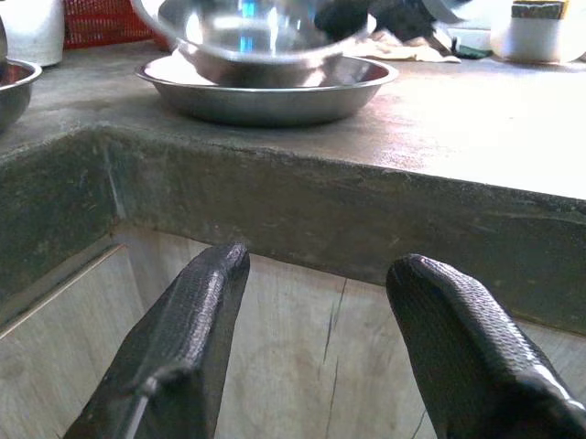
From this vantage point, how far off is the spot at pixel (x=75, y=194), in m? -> about 0.229 metres
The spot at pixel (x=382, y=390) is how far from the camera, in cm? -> about 31.1 centimetres
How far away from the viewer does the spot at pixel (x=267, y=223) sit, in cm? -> about 22.8 centimetres
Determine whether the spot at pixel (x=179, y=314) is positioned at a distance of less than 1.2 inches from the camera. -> no
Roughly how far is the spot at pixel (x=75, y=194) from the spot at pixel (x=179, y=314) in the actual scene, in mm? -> about 204 millimetres
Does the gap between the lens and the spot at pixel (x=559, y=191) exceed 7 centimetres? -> yes
